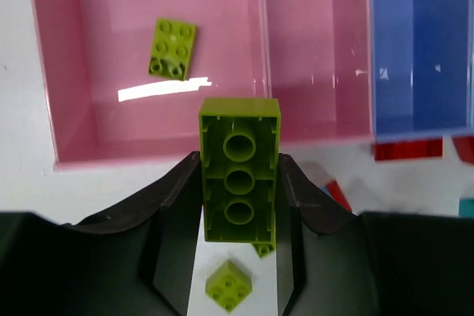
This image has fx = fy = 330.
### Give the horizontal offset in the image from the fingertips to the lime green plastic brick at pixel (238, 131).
Right: 0.002 m

